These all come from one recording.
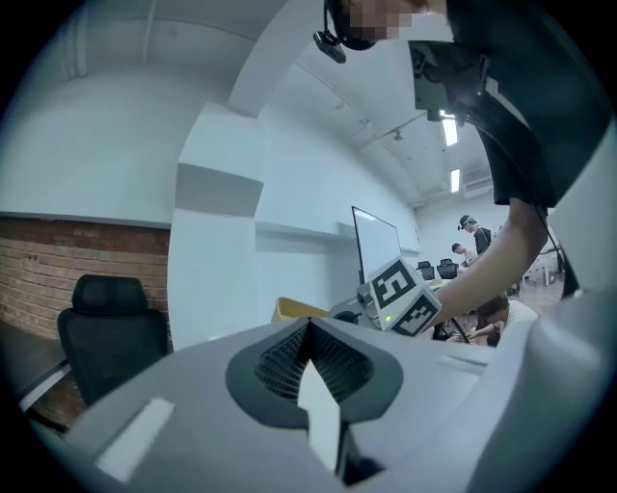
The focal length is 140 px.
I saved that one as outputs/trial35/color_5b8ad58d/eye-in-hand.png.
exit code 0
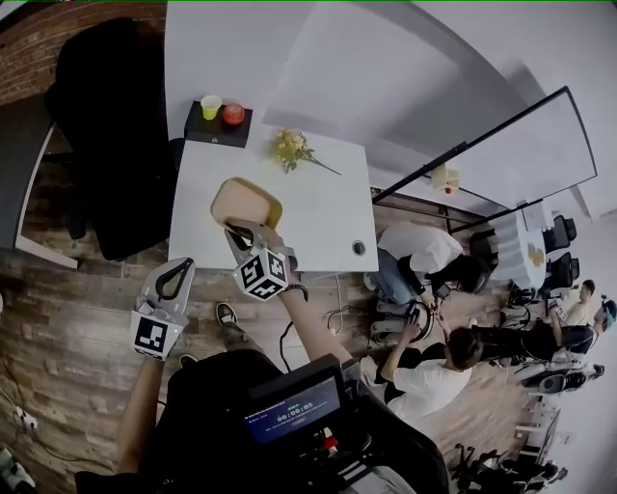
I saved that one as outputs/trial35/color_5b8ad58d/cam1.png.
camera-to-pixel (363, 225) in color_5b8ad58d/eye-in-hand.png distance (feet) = 4.2
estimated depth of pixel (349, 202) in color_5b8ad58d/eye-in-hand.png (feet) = 4.8
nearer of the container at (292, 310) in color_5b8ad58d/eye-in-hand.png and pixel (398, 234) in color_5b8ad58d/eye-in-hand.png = container at (292, 310) in color_5b8ad58d/eye-in-hand.png
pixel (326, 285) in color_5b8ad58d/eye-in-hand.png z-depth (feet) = 4.0
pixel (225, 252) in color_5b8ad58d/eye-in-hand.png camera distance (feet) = 2.1
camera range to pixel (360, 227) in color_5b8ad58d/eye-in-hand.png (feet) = 4.0
